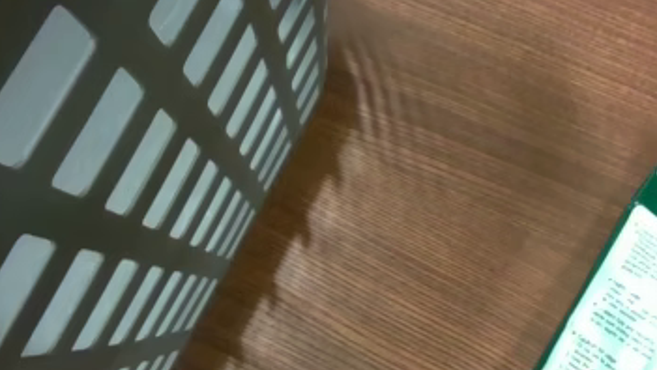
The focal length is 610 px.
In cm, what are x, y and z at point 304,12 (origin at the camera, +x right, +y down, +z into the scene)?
(-0.9, -7.0, 25.6)

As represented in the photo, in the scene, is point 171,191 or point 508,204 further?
point 508,204

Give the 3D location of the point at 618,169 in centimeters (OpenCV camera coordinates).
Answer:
(16.2, -0.9, 32.5)

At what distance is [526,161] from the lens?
332 mm

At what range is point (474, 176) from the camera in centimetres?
33.3

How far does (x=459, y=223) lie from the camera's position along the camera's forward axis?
12.91 inches

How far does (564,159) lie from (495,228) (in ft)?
0.184

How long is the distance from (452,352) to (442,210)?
77 millimetres

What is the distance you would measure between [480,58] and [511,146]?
56mm

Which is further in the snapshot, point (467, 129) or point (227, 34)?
point (467, 129)

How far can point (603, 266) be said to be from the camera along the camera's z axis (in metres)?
0.306

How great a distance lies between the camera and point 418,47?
0.357m

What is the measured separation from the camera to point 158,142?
186mm

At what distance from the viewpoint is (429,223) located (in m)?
0.330

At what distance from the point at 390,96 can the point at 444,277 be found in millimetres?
108

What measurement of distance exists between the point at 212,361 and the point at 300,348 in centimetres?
4.7

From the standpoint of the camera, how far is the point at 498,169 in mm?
333

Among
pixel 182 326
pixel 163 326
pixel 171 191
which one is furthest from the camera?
pixel 182 326

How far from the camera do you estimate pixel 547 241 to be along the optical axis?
0.319m

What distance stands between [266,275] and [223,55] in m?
0.161

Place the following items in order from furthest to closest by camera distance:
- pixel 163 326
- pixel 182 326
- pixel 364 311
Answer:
pixel 364 311 > pixel 182 326 > pixel 163 326

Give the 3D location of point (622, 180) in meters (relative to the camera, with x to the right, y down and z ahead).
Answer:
(0.164, -0.003, 0.323)

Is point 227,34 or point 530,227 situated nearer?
point 227,34
